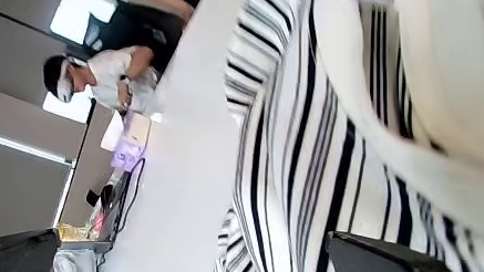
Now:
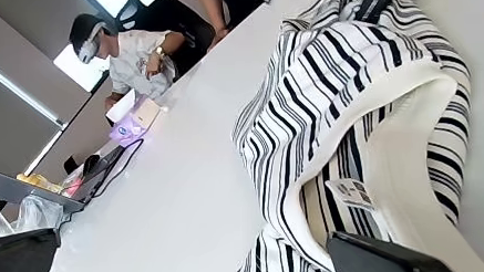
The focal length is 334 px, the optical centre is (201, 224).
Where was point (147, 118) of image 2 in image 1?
[141, 135]
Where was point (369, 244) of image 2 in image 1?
on the gripper
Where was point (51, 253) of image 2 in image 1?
on the gripper
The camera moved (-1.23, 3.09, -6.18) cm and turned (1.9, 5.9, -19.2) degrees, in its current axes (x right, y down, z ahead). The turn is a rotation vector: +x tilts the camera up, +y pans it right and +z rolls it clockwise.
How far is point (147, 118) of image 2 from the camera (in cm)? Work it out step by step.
Match in image 1: (141, 135)
Lens distortion: small
Without the rotation = (141, 135) rotated by (-1.9, -5.9, 19.2) degrees = (138, 124)
Shift in x = 138 − 147 = -9 px, too small to triangulate
Depth by eye ≈ 85.8 cm
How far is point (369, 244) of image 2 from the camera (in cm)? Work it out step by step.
Match in image 1: it moves with the camera, so can't triangulate
Depth by eye ≈ 7.5 cm
